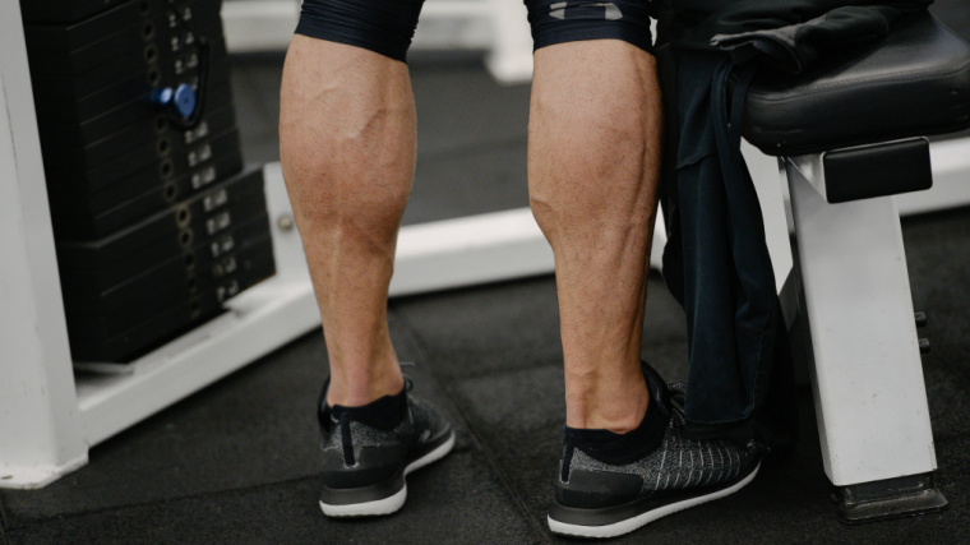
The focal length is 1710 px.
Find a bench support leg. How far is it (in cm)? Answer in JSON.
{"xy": [864, 355], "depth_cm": 150.1}
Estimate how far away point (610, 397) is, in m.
1.513
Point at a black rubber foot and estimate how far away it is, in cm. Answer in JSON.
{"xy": [890, 499], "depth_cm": 153.6}
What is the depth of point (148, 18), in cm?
183.4
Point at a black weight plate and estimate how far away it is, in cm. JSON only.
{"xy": [161, 287], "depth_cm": 188.9}
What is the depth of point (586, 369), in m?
1.501
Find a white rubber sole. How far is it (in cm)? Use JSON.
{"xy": [646, 516], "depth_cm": 156.2}
